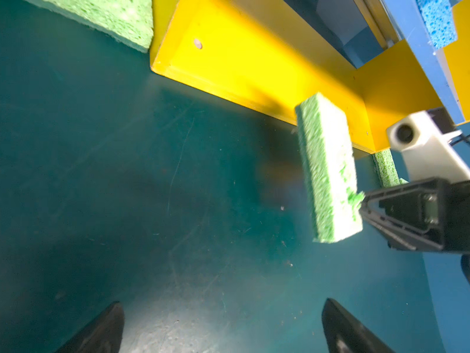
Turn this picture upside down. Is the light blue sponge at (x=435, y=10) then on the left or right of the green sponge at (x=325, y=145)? left
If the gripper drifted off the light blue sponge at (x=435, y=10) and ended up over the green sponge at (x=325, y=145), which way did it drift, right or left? left
